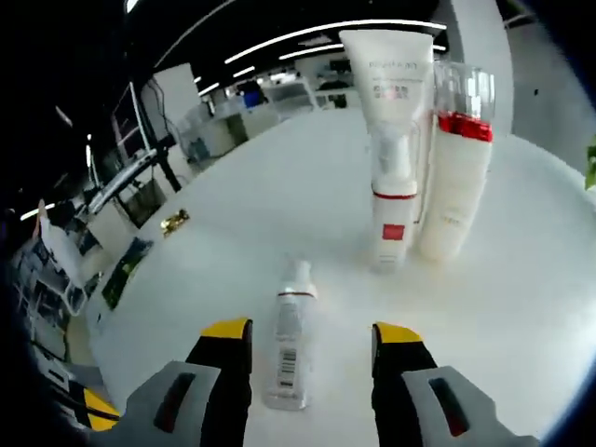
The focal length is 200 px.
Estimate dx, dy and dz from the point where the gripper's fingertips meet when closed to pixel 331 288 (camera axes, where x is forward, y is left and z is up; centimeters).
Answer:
(3.6, -0.6, 0.8)

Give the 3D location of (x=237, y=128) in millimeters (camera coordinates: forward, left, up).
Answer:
(2899, 1267, 1800)

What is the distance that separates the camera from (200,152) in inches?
120.22

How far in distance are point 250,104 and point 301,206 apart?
2744 mm

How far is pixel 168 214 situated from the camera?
34.8 centimetres

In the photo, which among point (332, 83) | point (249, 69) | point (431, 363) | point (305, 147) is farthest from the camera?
point (249, 69)

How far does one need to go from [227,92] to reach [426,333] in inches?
199.98

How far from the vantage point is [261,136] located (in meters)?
0.635

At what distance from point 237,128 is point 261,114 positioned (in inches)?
39.01

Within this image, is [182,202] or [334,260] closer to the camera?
[334,260]

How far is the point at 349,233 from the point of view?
0.206 m

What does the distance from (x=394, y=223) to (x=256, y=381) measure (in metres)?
0.151

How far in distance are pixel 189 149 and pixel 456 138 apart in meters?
4.227

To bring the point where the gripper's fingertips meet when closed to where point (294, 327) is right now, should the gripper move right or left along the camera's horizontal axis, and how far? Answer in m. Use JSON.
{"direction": "left", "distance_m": 0.021}

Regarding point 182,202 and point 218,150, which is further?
point 218,150

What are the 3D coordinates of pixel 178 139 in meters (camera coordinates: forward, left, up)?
(2.988, 2.663, 1.894)

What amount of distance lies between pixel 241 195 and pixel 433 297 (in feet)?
1.025

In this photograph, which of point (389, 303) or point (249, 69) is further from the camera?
point (249, 69)

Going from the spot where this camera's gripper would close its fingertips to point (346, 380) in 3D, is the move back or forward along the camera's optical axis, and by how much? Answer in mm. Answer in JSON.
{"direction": "back", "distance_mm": 22}

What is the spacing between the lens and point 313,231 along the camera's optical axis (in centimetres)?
22.0

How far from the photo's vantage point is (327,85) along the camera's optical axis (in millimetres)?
2231

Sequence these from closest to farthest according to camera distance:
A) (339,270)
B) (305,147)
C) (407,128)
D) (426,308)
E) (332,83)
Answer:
(407,128)
(426,308)
(339,270)
(305,147)
(332,83)

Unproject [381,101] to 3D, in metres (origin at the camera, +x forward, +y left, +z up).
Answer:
(0.096, -0.043, 0.080)

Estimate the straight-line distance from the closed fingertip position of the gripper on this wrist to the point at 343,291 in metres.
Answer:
0.035

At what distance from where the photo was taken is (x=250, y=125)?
91.76 inches

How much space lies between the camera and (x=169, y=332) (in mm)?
151

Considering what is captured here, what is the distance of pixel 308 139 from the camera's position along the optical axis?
0.485m
